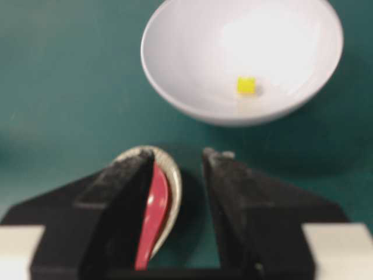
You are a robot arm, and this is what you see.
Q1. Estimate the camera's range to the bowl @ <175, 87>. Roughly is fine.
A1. Somewhere near 32 centimetres.

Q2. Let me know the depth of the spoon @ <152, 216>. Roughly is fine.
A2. 28 centimetres or so.

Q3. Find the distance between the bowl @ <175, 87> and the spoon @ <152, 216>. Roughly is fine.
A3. Somewhere around 11 centimetres.

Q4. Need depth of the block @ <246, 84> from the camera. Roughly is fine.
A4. It's roughly 33 centimetres from the lens.

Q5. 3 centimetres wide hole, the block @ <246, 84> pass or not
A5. Yep.

